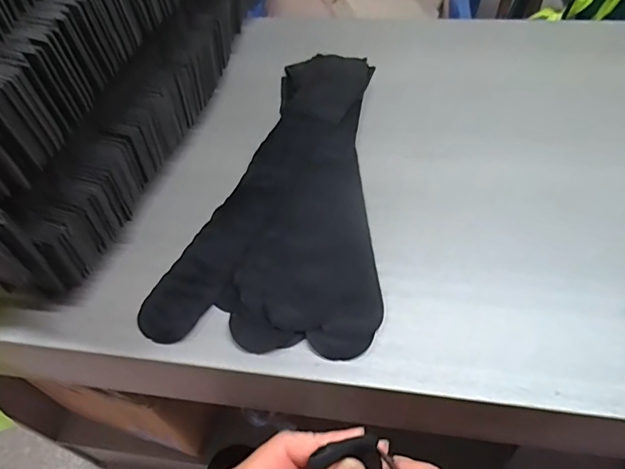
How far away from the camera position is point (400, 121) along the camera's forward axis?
624mm

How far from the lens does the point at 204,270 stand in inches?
19.20

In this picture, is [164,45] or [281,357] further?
[164,45]

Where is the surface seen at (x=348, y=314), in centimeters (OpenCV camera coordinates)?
(3.4, 7.7, 45.5)

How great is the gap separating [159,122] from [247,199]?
0.425 ft

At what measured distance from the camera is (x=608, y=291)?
0.469m

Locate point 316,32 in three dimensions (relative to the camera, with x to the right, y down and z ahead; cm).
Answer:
(0.6, -32.8, 76.7)

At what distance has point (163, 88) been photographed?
0.502 metres

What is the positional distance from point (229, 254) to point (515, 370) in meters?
0.290

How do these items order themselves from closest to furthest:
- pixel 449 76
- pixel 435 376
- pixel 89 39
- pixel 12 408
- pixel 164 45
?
1. pixel 89 39
2. pixel 435 376
3. pixel 164 45
4. pixel 449 76
5. pixel 12 408

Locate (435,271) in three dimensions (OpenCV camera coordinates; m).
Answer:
(0.124, 0.038, 0.491)

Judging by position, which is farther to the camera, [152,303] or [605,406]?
[152,303]

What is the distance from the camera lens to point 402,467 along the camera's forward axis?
265 millimetres

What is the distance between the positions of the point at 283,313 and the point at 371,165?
0.225m

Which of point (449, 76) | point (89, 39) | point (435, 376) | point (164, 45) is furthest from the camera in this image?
point (449, 76)

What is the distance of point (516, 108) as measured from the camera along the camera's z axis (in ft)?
2.163

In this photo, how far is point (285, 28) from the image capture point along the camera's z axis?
30.27 inches

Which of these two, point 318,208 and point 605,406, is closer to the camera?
point 605,406

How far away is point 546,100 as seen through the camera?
67.2 cm

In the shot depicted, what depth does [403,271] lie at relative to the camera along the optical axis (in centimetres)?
49.1

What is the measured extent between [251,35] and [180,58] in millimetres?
263

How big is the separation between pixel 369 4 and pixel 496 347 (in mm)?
1167
